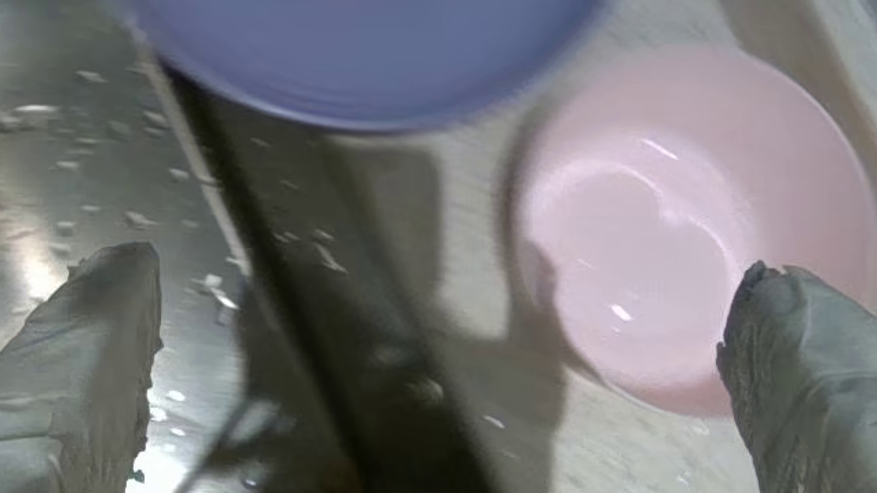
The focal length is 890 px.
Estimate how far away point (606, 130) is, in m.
0.32
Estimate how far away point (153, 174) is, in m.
0.52
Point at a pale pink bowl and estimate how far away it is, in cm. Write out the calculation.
Pixel: (690, 172)
Edge pixels: (558, 322), (827, 114)
Size in the image = √((827 - 558)² + (322 - 114)²) = 340 px
Physical size ≈ 11.5 cm
Distance from the camera = focal length · physical size / size in the image = 890 · 11.5 / 340 = 30.1 cm
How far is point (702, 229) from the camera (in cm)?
32.8
